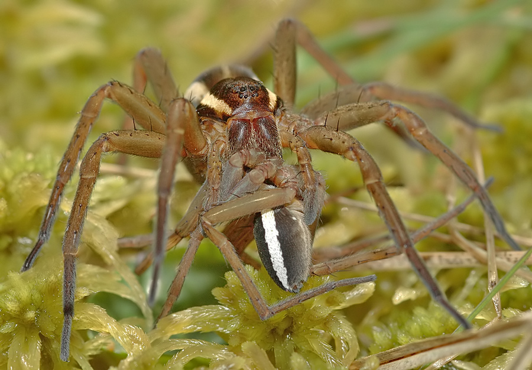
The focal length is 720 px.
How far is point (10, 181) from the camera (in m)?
0.060
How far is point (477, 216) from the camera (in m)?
0.066
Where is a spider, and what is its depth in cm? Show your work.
Position in the image: (249, 165)
Edges: (57, 179), (454, 154)
Apparent size = √((454 - 57)² + (179 - 154)²) = 398 px
Physical size ≈ 3.1 cm
Depth = focal length · physical size / apparent size = 720 · 3.1 / 398 = 5.6 cm
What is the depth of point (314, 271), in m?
0.054
